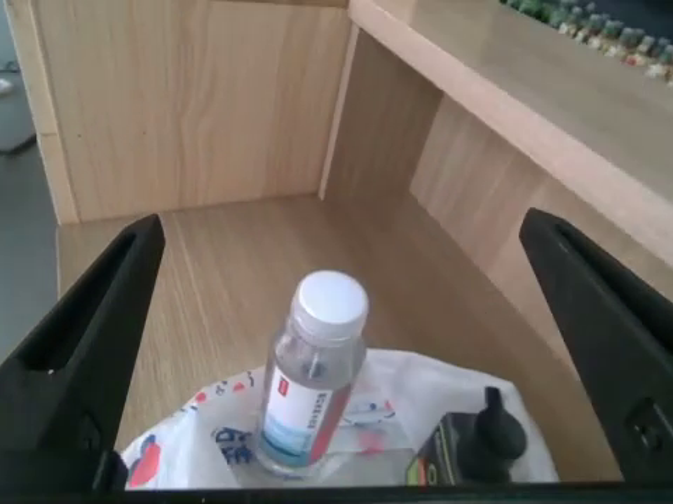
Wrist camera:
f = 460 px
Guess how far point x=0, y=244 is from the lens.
Approximately 142.0 cm.
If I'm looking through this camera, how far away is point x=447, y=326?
51.2 cm.
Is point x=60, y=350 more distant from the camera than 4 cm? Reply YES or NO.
YES
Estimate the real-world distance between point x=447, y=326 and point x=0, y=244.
Best guess: 152.5 cm.
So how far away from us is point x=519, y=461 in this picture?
29.0 cm from the camera.
